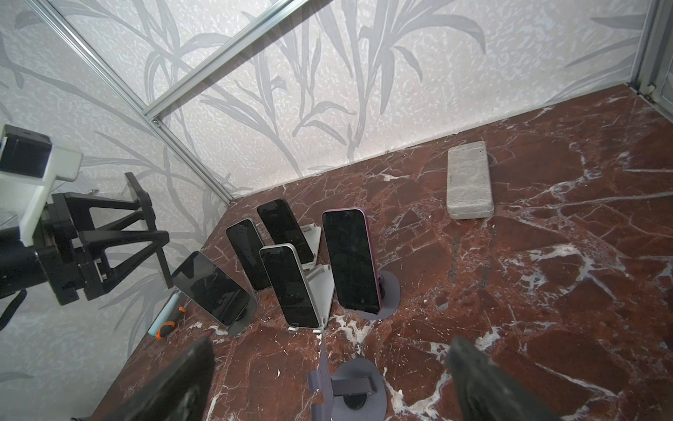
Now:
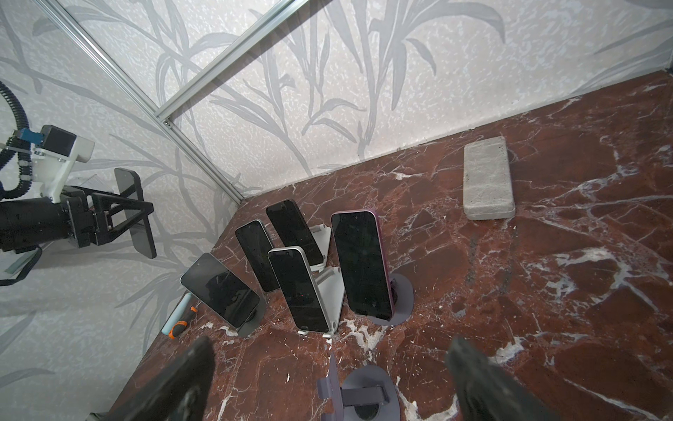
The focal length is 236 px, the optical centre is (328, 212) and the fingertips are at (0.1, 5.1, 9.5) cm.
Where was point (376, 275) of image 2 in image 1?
[365, 271]
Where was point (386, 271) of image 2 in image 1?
[375, 268]
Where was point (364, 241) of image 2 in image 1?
[354, 238]
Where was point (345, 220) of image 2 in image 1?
[335, 218]
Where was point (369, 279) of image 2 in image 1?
[359, 275]
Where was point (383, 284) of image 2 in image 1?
[371, 280]
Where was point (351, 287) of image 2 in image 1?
[340, 284]
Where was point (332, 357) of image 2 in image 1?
[322, 351]
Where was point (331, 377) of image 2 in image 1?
[322, 370]
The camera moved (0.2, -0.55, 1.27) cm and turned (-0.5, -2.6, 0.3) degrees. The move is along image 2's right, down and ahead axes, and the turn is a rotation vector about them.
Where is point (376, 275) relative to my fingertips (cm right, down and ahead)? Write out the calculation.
In image 1: (365, 271)
Lens distortion: small
Without the rotation = (365, 271) rotated by (0.5, 2.6, -0.3) degrees = (376, 269)
Disparity in y = 269 - 275 = -6 px, too small to triangulate
Depth by eye ≈ 31.5 cm
Right of the camera ≈ 6.4 cm
Down from the camera ≈ 7.8 cm
From the fingertips = (right, down, depth) - fingertips = (6.4, 7.8, 31.5) - (0.1, 5.1, 9.5) = (6.3, 2.7, 22.0) cm
Would the fingertips close on that exact spot? no
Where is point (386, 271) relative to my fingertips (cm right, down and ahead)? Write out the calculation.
In image 1: (375, 268)
Lens distortion: small
Without the rotation = (375, 268) rotated by (0.5, 2.6, -0.3) degrees = (386, 266)
Disparity in y = 266 - 271 = -5 px, too small to triangulate
Depth by eye ≈ 30.9 cm
Right of the camera ≈ 7.6 cm
Down from the camera ≈ 7.2 cm
From the fingertips = (right, down, depth) - fingertips = (7.6, 7.2, 30.9) - (0.1, 5.1, 9.5) = (7.5, 2.1, 21.4) cm
Would the fingertips close on that exact spot? no
